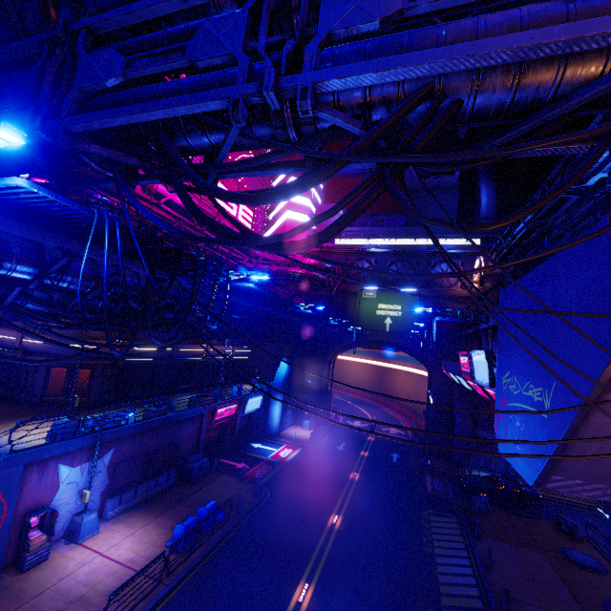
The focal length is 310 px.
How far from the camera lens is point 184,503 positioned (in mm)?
18578

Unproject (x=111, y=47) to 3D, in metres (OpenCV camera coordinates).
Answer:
(-4.07, -5.41, 6.39)

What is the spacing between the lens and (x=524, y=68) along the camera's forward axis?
3990 mm

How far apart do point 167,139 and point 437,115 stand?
4.82 metres

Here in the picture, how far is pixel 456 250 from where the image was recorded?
37.6 m

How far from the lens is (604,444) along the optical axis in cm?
664

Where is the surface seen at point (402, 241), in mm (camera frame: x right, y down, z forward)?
(12539, -8339, 39531)

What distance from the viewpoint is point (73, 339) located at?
9.49 metres

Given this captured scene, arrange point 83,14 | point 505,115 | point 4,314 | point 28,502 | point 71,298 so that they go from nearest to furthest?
1. point 505,115
2. point 83,14
3. point 71,298
4. point 28,502
5. point 4,314

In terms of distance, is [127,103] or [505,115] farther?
[127,103]

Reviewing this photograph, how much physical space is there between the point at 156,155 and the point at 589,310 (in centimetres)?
929

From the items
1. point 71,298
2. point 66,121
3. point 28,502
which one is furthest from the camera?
point 28,502

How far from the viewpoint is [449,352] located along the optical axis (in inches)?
1124

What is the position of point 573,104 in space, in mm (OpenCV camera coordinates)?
(3333, -2501, 3803)

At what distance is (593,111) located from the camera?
4312 millimetres

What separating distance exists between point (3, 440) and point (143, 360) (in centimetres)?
1074

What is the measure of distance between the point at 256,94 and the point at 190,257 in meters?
4.85

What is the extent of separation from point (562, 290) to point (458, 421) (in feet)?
94.6

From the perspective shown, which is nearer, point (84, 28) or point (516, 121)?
point (516, 121)

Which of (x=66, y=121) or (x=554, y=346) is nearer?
(x=66, y=121)

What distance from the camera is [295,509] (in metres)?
19.8

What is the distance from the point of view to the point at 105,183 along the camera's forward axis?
8047mm

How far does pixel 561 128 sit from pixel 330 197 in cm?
3344
